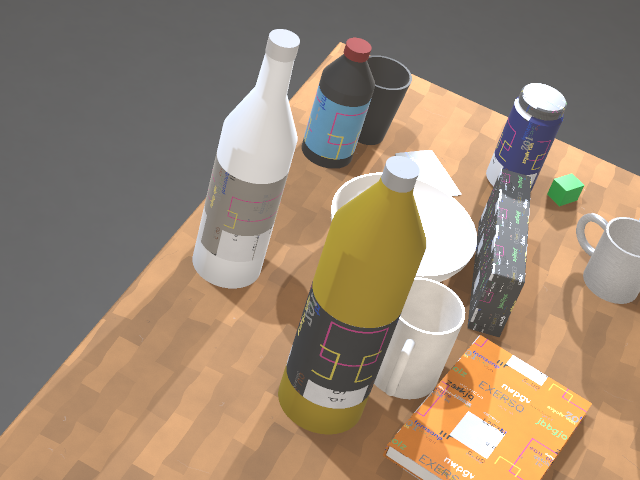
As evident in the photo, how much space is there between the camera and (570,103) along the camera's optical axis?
11.840ft

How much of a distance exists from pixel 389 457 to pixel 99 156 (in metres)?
1.812

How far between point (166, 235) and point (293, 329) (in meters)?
1.477

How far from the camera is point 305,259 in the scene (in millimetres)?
1524

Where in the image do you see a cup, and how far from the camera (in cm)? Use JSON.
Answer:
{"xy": [384, 97], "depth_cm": 164.4}

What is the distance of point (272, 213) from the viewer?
141.1 centimetres

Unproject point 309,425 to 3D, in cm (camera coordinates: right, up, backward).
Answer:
(-1.0, -18.2, -133.9)

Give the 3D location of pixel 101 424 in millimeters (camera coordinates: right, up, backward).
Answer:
(-207, -174, -1291)

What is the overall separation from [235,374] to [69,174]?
1666 mm

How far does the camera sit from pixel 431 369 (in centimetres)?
138.0

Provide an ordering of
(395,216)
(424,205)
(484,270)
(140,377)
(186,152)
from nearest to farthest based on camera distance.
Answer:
1. (395,216)
2. (140,377)
3. (484,270)
4. (424,205)
5. (186,152)

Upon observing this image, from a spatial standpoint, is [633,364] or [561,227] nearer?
[633,364]

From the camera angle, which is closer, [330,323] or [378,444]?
[330,323]

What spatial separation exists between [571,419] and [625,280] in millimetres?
227

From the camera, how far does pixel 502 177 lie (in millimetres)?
1571

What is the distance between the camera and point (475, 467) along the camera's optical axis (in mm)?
1334

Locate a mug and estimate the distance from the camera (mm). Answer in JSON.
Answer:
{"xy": [418, 348], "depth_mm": 1354}

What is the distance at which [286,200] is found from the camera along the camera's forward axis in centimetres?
159.1

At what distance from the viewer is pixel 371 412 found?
138.0 cm
